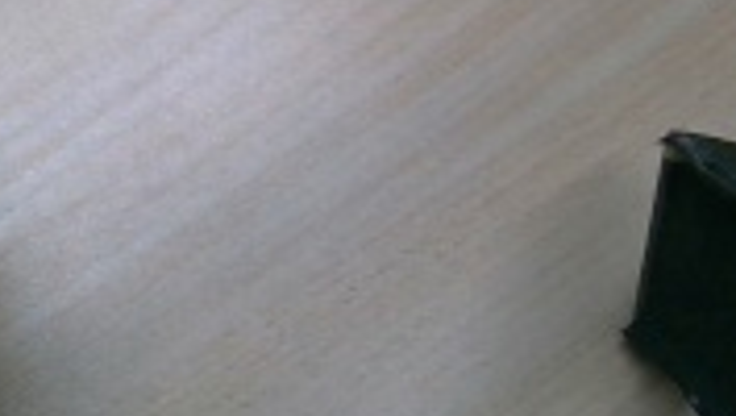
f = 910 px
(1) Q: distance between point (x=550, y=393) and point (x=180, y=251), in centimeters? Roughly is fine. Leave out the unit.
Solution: 4
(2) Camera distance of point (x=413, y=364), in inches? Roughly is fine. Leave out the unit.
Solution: 4
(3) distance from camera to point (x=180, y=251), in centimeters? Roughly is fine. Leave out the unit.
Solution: 10
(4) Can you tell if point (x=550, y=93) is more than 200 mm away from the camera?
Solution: nope
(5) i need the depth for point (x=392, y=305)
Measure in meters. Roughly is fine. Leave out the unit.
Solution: 0.10
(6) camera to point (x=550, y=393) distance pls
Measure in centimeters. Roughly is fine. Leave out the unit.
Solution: 10
